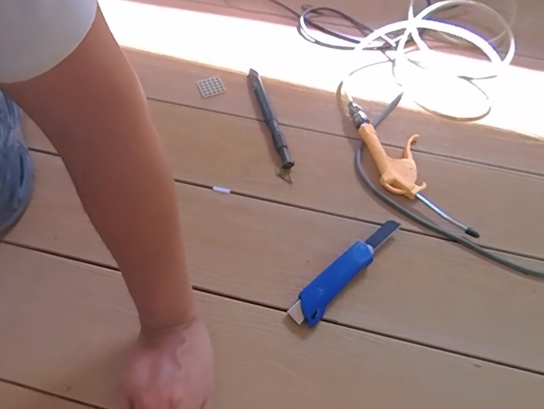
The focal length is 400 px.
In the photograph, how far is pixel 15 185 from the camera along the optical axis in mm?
542

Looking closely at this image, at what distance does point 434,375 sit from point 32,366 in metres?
0.46

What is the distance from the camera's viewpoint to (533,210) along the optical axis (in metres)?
0.57

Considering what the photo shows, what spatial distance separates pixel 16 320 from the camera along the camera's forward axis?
480 millimetres

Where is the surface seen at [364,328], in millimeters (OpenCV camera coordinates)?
(112, 149, 478)

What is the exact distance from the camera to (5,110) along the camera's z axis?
22.95 inches

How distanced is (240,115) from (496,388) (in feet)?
1.70

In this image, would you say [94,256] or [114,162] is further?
[94,256]

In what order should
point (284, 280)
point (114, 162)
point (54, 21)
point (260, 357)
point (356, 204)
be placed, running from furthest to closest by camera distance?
point (356, 204) > point (284, 280) > point (260, 357) > point (114, 162) > point (54, 21)

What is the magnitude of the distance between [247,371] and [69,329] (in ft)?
0.71

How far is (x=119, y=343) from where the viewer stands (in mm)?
458

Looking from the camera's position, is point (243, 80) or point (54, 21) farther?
point (243, 80)

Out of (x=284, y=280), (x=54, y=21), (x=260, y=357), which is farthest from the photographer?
(x=284, y=280)

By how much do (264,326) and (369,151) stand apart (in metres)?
0.31

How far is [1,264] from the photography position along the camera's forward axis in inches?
20.20

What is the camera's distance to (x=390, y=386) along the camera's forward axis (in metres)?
0.45

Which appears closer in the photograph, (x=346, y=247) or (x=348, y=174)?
(x=346, y=247)

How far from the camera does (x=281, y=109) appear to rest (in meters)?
0.67

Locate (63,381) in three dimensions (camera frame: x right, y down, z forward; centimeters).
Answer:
(-23.2, 19.7, 44.1)

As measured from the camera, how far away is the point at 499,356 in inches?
18.29

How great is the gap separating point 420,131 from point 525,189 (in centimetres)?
17.8

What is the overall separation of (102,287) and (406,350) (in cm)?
37.7

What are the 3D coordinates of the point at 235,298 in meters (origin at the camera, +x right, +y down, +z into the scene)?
(-0.045, 0.117, 0.494)
